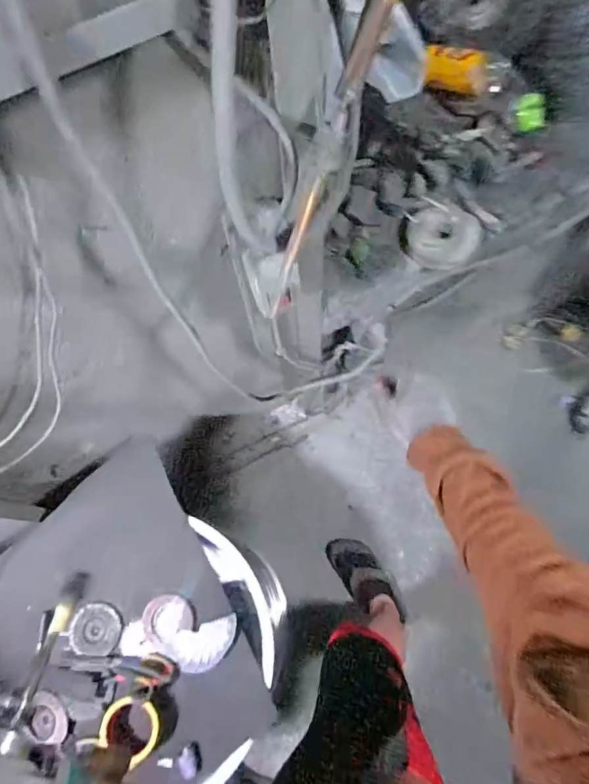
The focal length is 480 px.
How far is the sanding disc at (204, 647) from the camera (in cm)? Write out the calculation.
Endpoints: (172, 649), (237, 629)
Real size ≈ 11.8 cm
Size in pixels = √((237 − 172)² + (649 − 629)²) = 68 px
Distance from the camera = focal length × real size / size in pixels = 480 × 11.8 / 68 = 83.3 cm
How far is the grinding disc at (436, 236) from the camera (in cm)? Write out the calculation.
Endpoints: (399, 235), (483, 235)
Real size ≈ 14.7 cm
Size in pixels = 483 − 399 = 84 px
Distance from the camera = focal length × real size / size in pixels = 480 × 14.7 / 84 = 84.0 cm
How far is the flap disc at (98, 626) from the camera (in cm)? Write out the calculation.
Endpoints: (67, 629), (123, 629)
Real size ≈ 9.9 cm
Size in pixels = 123 − 67 = 56 px
Distance from the camera = focal length × real size / size in pixels = 480 × 9.9 / 56 = 84.9 cm
